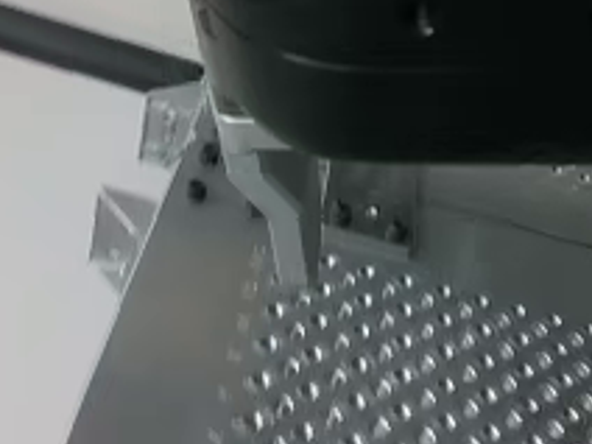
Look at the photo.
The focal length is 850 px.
**Question:** Give me the depth of the point at 470,339. Give it in cm.
**Answer:** 39.7

**Question:** I want to know how far the point at 397,208 is from the camera. Give it in cm.
**Answer:** 45.0

**Question:** Length of the straight line joining the point at 93,202 and the point at 423,305? Give it in cm.
**Answer:** 16.8

**Question:** How far off is the point at 43,115 from the point at 182,104? Give it in cm.
**Answer:** 7.5

**Question:** What depth does the camera see the point at 423,305 at? Give it in cm.
**Answer:** 40.5

**Question:** At what distance from the camera does the point at 15,166 appear? Give it in cm.
**Answer:** 43.8

**Question:** Would you say the point at 93,202 sits under 20 cm away from the camera?
**Answer:** No

**Question:** From the camera, how far is the point at 182,104? Give it in cm.
**Answer:** 50.6

